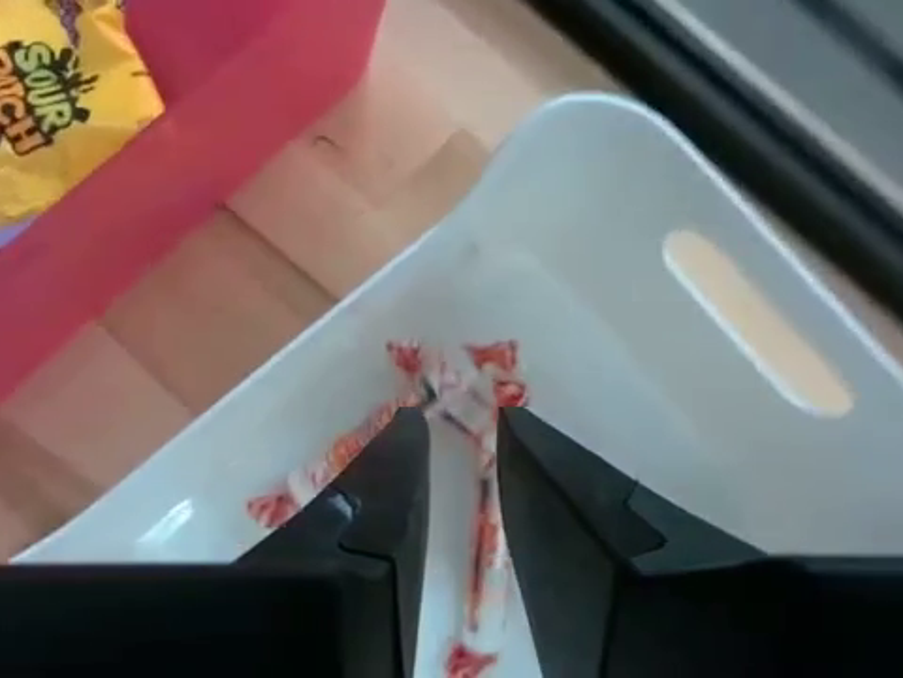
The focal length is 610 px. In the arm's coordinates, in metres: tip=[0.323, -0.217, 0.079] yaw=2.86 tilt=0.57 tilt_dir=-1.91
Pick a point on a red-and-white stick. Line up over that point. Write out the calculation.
Red-and-white stick: pixel (478, 537)
Where the gripper would land: (445, 451)
Error right in the image ≈ 0.009 m
Error up in the image ≈ -0.025 m
Image right, in the arm's axes = (cos(yaw), sin(yaw)) = (cos(2.86), sin(2.86)) = (-0.961, 0.278)
Image up, in the arm's axes = (-sin(yaw), cos(yaw)) = (-0.278, -0.961)
Move = error right × image right + error up × image up = 0.009 × (-0.961, 0.278) + (-0.025) × (-0.278, -0.961) = (-0.002, 0.027) m
Goal = tip + move = (0.323, -0.217) + (-0.002, 0.027) = (0.321, -0.190) m
Length of the move = √((-0.002)² + 0.027²) = 0.027 m
Lined up before the move (within 0.02 m)? 0.027 ≥ 0.02, so no
